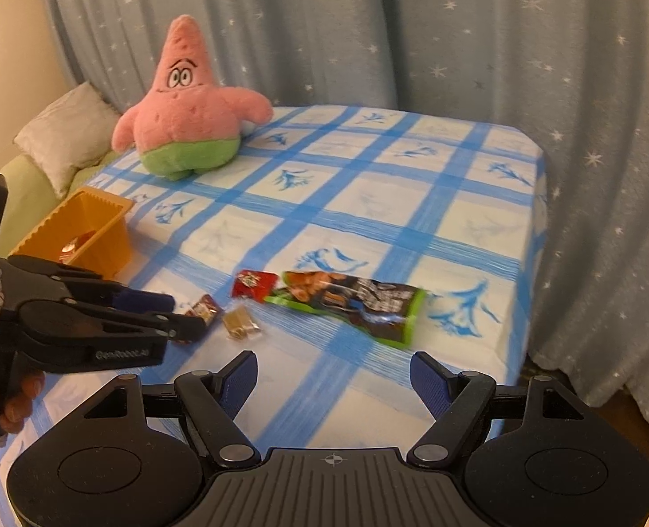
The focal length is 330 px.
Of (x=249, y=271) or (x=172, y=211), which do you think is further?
(x=172, y=211)

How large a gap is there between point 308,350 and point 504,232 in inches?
7.73

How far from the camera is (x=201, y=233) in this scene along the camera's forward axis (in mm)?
341

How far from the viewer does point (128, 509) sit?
35 mm

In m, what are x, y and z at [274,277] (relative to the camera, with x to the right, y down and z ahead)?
(-0.040, 0.011, 0.267)

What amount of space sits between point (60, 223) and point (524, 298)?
574mm

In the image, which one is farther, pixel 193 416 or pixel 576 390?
pixel 576 390

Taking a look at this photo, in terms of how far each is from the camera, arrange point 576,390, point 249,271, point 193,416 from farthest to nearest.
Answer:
point 576,390, point 249,271, point 193,416

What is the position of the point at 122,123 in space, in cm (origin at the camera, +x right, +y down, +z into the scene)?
(-30.1, -21.1, 39.8)

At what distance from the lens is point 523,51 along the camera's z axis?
366mm

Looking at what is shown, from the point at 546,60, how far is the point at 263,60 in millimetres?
588

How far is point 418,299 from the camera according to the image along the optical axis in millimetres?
204

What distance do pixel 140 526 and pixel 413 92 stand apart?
0.67 metres

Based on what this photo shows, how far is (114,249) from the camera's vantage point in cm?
31.1

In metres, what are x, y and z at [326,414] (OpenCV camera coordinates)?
(0.001, 0.090, 0.184)

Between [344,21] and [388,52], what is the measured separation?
9.2 cm

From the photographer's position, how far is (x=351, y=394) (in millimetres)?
190

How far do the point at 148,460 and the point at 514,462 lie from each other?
7.0 cm

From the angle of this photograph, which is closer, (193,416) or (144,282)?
(193,416)

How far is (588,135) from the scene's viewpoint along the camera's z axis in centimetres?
39.7

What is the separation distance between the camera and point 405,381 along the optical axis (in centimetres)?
18.9

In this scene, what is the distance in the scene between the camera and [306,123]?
1.764ft

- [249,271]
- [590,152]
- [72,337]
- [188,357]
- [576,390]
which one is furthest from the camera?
[576,390]
